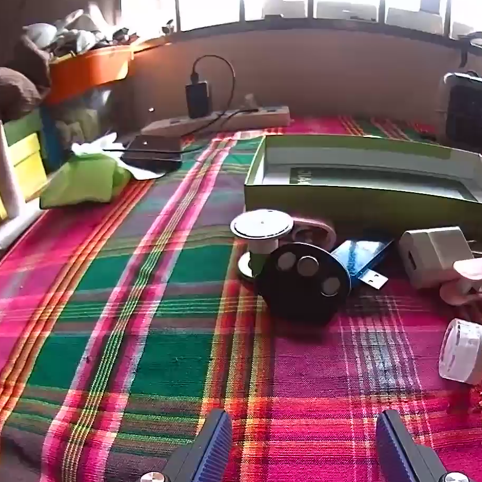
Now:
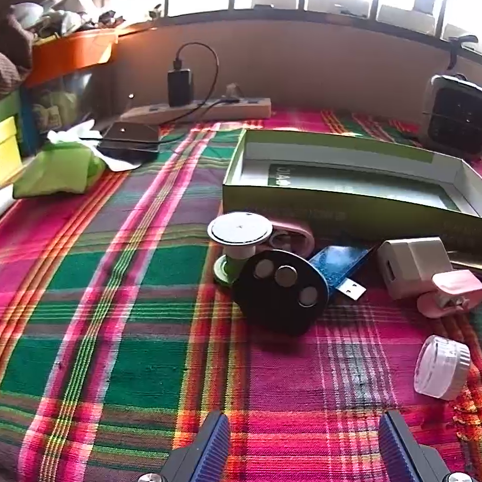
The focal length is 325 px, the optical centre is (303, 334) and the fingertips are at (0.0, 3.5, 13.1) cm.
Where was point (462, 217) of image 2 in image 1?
[481, 207]
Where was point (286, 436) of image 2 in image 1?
[309, 421]
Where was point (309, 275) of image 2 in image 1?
[331, 265]
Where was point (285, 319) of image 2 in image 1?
[309, 309]
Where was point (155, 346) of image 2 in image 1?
[181, 338]
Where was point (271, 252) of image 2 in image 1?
[293, 245]
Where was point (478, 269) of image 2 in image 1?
out of view
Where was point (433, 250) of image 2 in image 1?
[453, 239]
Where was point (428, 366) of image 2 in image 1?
[451, 350]
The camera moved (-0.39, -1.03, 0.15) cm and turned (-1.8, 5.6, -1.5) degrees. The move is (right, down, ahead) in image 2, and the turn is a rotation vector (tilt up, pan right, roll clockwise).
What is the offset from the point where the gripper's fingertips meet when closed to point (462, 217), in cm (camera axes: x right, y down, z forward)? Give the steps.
Same point in image 1: (481, 207)
Lens distortion: too large to triangulate
Depth by eye ≈ 20.3 cm
Right of the camera ≈ 11.5 cm
Down from the camera ≈ -8.4 cm
From the fingertips = (right, down, depth) - fingertips = (11.5, -8.4, 20.3) - (0.0, 3.5, 13.1) = (11.5, -11.9, 7.2) cm
Would closing now pinch that exact spot? no
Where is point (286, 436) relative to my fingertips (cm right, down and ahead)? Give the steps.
Same point in image 1: (309, 421)
Lens distortion: small
With the camera's turn undone = (309, 421) rotated by (1.8, -5.6, 1.5) degrees = (275, 410)
Parallax in y = 410 - 436 = -26 px
Pixels from centre = 410 - 334 = 76 px
Depth = (focal length * move down - pixels from centre * move ahead) / parallax = (325 * (-1.03) - 76 * 0.15) / (-26) = (-334.75 - 11.4) / (-26) = -346.15 / (-26) = 13.3 cm
Right of the camera = (x - centre x) * depth / focal length = (286 - 303) * 13.3 / 325 = -0.7 cm
Down from the camera = (y - centre y) * depth / focal length = (436 - 334) * 13.3 / 325 = 4.2 cm
From the fingertips = (right, down, depth) - fingertips = (-0.7, 4.2, 13.3) - (0.0, 3.5, 13.1) = (-0.7, 0.7, 0.2) cm
Would closing now pinch that exact spot? yes
